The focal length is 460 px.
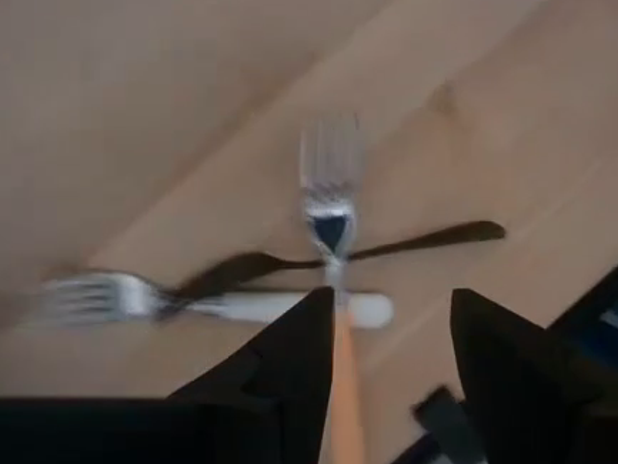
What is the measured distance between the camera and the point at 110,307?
0.749ft

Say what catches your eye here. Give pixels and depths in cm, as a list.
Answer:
- silver fork (132, 299): 22.9 cm
- orange-handled fork (330, 170): 22.5 cm
- black fork (471, 233): 24.6 cm

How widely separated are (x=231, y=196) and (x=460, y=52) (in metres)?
0.131

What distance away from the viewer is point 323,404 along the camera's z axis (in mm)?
90

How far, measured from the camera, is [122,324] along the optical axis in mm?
231

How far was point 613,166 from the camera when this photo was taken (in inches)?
9.74

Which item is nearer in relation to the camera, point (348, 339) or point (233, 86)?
point (233, 86)

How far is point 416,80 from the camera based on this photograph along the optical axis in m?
0.220

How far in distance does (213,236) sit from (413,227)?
0.331ft

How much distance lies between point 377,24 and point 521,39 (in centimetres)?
7.6

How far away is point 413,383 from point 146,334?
0.149 metres

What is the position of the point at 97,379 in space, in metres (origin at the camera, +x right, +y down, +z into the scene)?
(-0.103, 0.072, 0.237)

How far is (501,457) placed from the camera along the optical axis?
76mm

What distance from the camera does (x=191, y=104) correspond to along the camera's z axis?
20.9 centimetres

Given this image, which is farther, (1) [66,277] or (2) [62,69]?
(1) [66,277]

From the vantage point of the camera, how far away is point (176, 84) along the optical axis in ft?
0.677

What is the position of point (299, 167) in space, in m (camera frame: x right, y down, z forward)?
(-0.004, -0.031, 0.223)

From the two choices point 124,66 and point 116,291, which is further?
point 116,291
